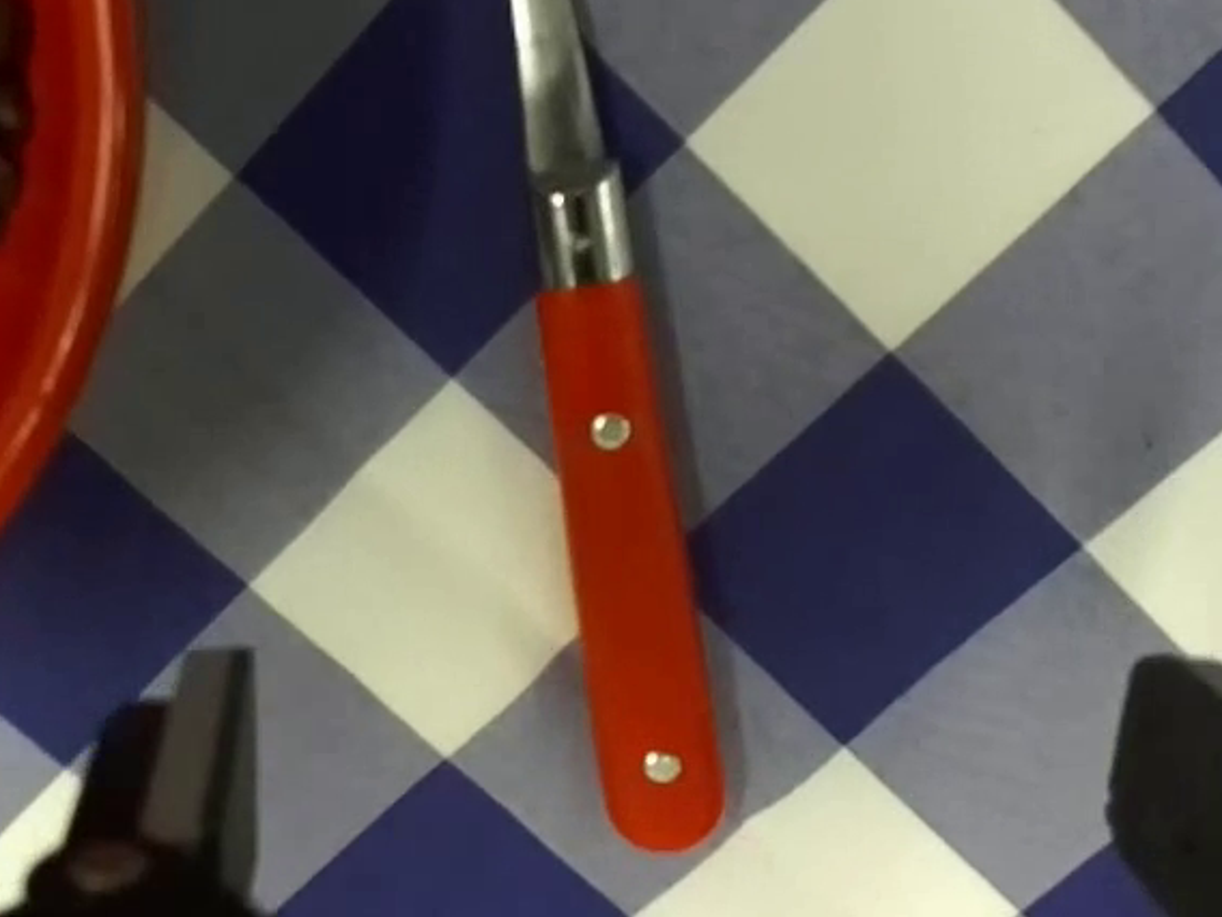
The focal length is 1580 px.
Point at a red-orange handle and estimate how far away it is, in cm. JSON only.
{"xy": [633, 586], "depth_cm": 21.4}
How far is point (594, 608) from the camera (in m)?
0.22
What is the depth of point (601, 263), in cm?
20.2
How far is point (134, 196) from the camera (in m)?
0.16
